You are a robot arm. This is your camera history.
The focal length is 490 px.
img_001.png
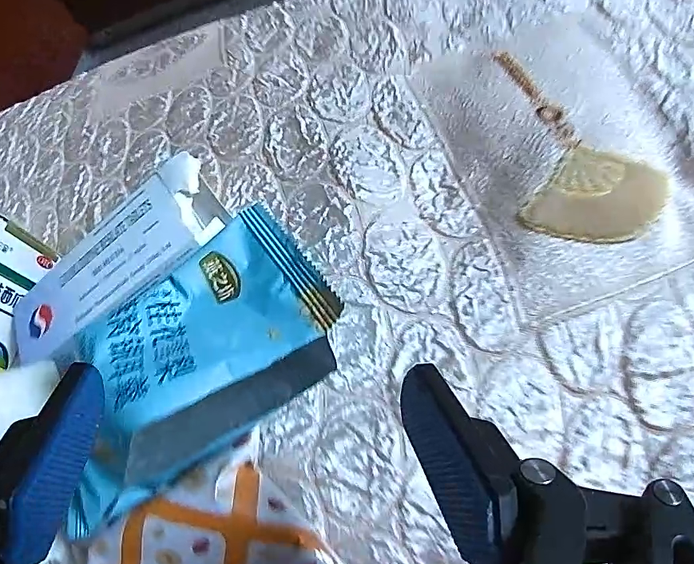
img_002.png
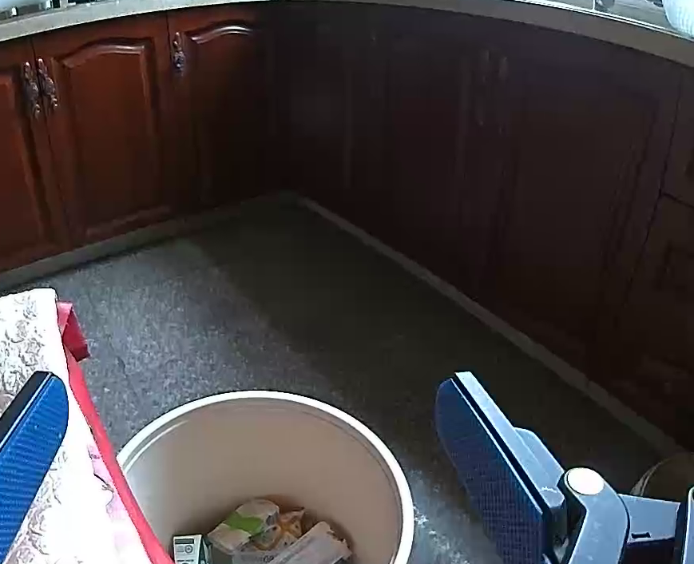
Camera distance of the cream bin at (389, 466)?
42.6cm.
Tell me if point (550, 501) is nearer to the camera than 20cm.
yes
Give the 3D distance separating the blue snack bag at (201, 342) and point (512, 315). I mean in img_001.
Looks like 10.5cm.
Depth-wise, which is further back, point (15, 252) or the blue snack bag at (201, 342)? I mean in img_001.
It would be point (15, 252).
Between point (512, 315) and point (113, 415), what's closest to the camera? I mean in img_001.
Closer: point (113, 415)
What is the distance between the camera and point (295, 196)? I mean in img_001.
20.9cm or so.
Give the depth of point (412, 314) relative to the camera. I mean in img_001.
Its depth is about 17.7cm.
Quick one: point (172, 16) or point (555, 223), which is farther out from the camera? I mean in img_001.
Farther: point (172, 16)
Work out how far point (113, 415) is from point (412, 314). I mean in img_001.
Straight line: 10.6cm.
